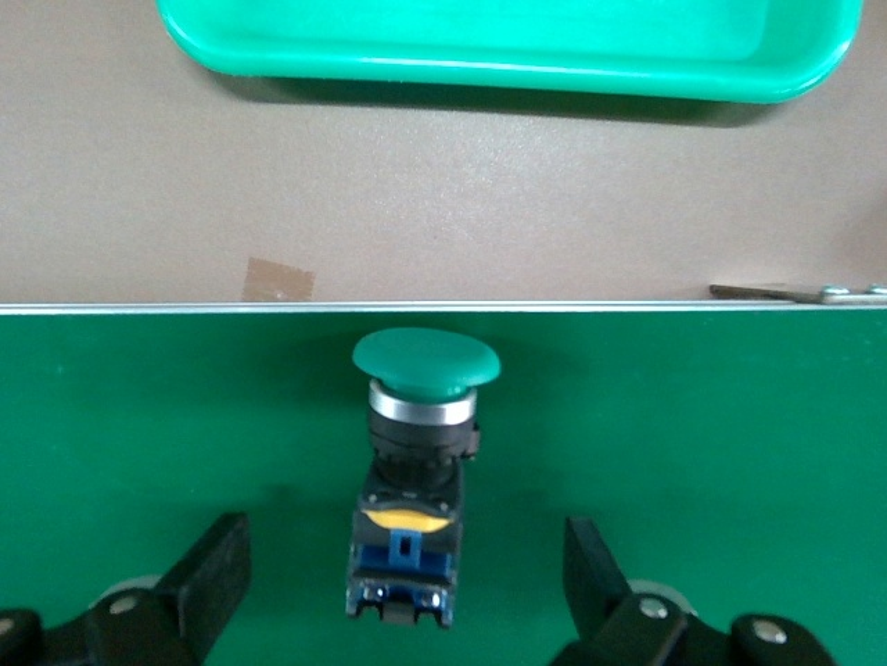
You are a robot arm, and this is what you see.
Lining the jaws up with the green tray near (703, 49) requires a translation of 5 in right and 7 in up.
The approach depth from the fingertips to the green tray near (703, 49) is about 3 in.
For a straight-on approach to the green-capped button, shift the end effector 0 in right and 2 in up.
The image puts the green-capped button at a depth of 6 in.
